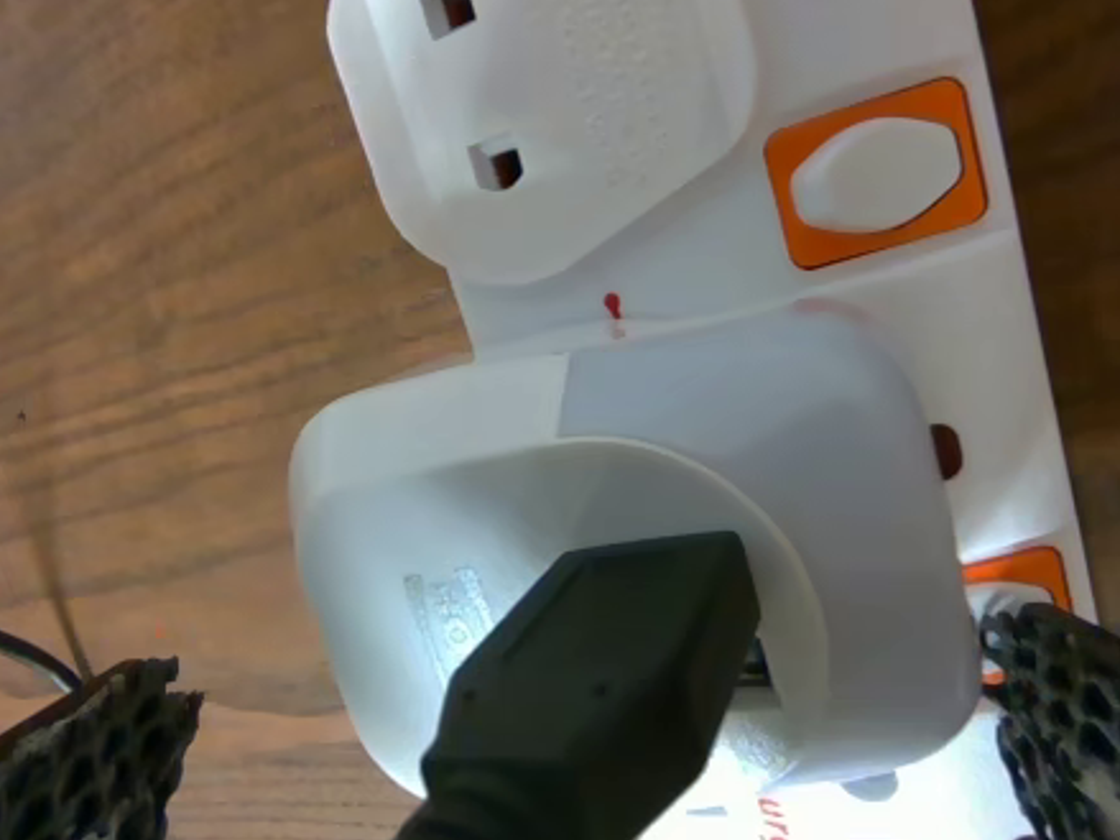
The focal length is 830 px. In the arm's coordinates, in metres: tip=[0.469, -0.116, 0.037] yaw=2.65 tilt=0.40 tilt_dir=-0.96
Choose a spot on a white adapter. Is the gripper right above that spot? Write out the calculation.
White adapter: at (616, 506)
Where the gripper would land: (656, 545)
Error right in the image: about 0.010 m (measured parallel to the ground, though from here the point appears left of the landing spot)
Error up in the image: about 0.032 m
Image right, in the arm's axes = (cos(yaw), sin(yaw)) = (cos(2.65), sin(2.65)) = (-0.882, 0.472)
Image up, in the arm's axes = (-sin(yaw), cos(yaw)) = (-0.472, -0.882)
Move = error right * image right + error up * image up = 0.010 * (-0.882, 0.472) + 0.032 * (-0.472, -0.882) = (-0.024, -0.024) m
New position = tip + move = (0.469, -0.116) + (-0.024, -0.024) = (0.445, -0.140) m
Distance to move = sqrt((-0.024)^2 + (-0.024)^2) = 0.034 m
Lined up (within 0.02 m)? 0.034 >= 0.02, so no
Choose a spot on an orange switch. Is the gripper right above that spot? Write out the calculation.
Orange switch: at (1016, 570)
Where the gripper would land: (656, 545)
Error right in the image: about 0.048 m
Error up in the image: about 0.014 m (measured parallel to the ground, though from here the point appears below the landing spot)
Image right, in the arm's axes = (cos(yaw), sin(yaw)) = (cos(2.65), sin(2.65)) = (-0.882, 0.472)
Image up, in the arm's axes = (-sin(yaw), cos(yaw)) = (-0.472, -0.882)
Move = error right * image right + error up * image up = 0.048 * (-0.882, 0.472) + 0.014 * (-0.472, -0.882) = (-0.049, 0.010) m
New position = tip + move = (0.469, -0.116) + (-0.049, 0.010) = (0.420, -0.106) m
Distance to move = sqrt((-0.049)^2 + 0.010^2) = 0.050 m
Lined up (within 0.02 m)? 0.050 >= 0.02, so no
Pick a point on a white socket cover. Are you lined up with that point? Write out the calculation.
White socket cover: at (552, 98)
Where the gripper would land: (656, 545)
Error right in the image: about -0.007 m
Error up in the image: about 0.068 m
Image right, in the arm's axes = (cos(yaw), sin(yaw)) = (cos(2.65), sin(2.65)) = (-0.882, 0.472)
Image up, in the arm's axes = (-sin(yaw), cos(yaw)) = (-0.472, -0.882)
Move = error right * image right + error up * image up = -0.007 * (-0.882, 0.472) + 0.068 * (-0.472, -0.882) = (-0.026, -0.063) m
New position = tip + move = (0.469, -0.116) + (-0.026, -0.063) = (0.443, -0.179) m
Distance to move = sqrt((-0.026)^2 + (-0.063)^2) = 0.068 m
Lined up (within 0.02 m)? 0.068 >= 0.02, so no
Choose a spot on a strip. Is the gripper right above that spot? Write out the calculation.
Strip: at (1014, 328)
Where the gripper would land: (656, 545)
Error right in the image: about 0.044 m
Error up in the image: about 0.043 m
Image right, in the arm's axes = (cos(yaw), sin(yaw)) = (cos(2.65), sin(2.65)) = (-0.882, 0.472)
Image up, in the arm's axes = (-sin(yaw), cos(yaw)) = (-0.472, -0.882)
Move = error right * image right + error up * image up = 0.044 * (-0.882, 0.472) + 0.043 * (-0.472, -0.882) = (-0.059, -0.017) m
New position = tip + move = (0.469, -0.116) + (-0.059, -0.017) = (0.410, -0.133) m
Distance to move = sqrt((-0.059)^2 + (-0.017)^2) = 0.061 m
Lined up (within 0.02 m)? 0.061 >= 0.02, so no
